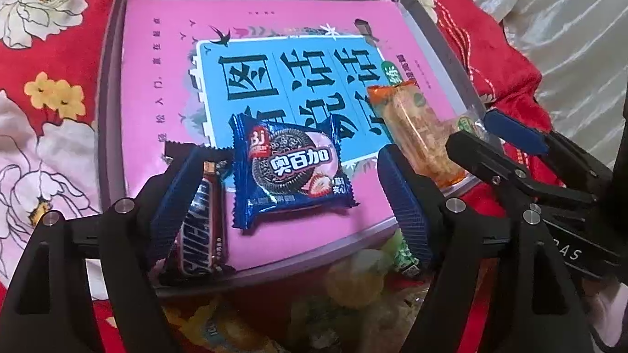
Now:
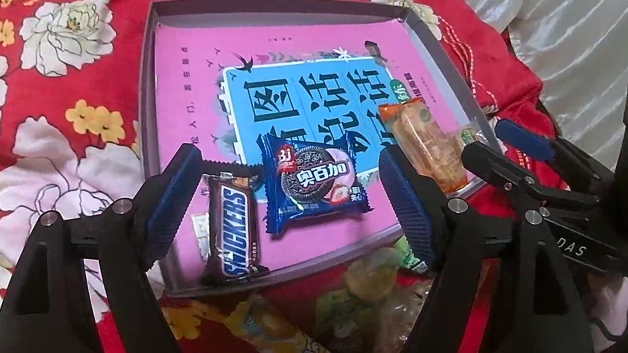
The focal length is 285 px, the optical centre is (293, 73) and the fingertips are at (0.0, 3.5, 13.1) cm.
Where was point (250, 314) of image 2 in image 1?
[212, 321]
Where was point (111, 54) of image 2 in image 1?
[80, 26]
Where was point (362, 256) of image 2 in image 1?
[345, 258]
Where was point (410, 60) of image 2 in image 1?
[403, 41]
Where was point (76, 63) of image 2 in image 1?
[42, 34]
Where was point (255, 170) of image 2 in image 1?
[225, 154]
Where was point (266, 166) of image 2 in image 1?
[238, 151]
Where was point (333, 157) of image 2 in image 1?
[314, 142]
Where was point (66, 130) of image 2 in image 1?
[24, 104]
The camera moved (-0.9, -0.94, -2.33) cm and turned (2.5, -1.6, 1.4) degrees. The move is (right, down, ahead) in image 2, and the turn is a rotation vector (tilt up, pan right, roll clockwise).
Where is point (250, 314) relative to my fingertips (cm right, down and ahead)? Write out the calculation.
Same point in image 1: (212, 321)
Lens distortion: too large to triangulate
Depth ≈ 10.7 cm
Right of the camera ≈ -2.3 cm
Down from the camera ≈ 12.6 cm
From the fingertips = (right, down, depth) − fingertips = (-2.3, 12.6, 10.7) − (0.0, 3.5, 13.1) = (-2.3, 9.1, -2.4) cm
If I closed now, would that point be between the fingertips? no
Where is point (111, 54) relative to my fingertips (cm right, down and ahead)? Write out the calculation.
Same point in image 1: (80, 26)
Lens distortion: too large to triangulate
Depth ≈ 19.8 cm
Right of the camera ≈ -14.9 cm
Down from the camera ≈ -1.5 cm
From the fingertips = (right, down, depth) − fingertips = (-14.9, -1.5, 19.8) − (0.0, 3.5, 13.1) = (-14.9, -5.0, 6.7) cm
If I closed now, would that point be between the fingertips? no
